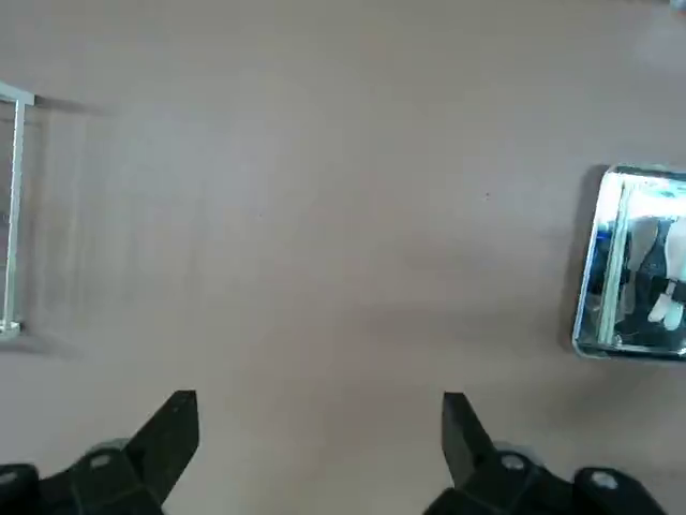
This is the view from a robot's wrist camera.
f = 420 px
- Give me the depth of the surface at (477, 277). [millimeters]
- 569 mm
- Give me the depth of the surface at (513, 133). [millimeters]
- 546 mm
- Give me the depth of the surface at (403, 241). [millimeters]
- 559 mm
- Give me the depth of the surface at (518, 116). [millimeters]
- 544 mm
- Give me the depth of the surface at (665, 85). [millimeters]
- 545 mm
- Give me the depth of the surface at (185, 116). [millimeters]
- 529 mm
